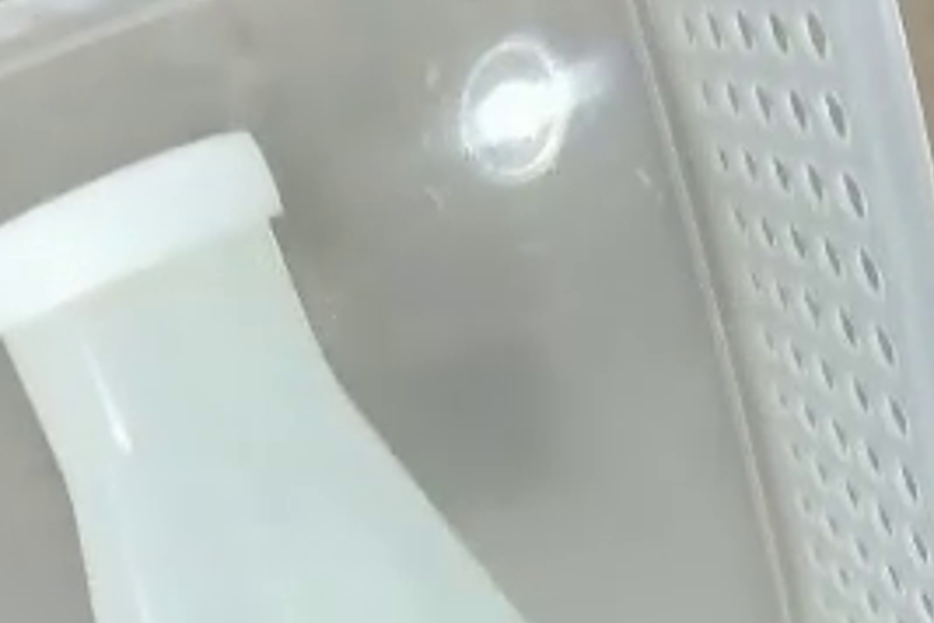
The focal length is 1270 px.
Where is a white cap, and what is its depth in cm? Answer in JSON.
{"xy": [169, 204], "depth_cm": 17.5}
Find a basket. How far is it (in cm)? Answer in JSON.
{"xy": [596, 145], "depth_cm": 22.8}
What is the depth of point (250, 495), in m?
0.183
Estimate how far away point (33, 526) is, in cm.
24.2
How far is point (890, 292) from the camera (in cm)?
17.2
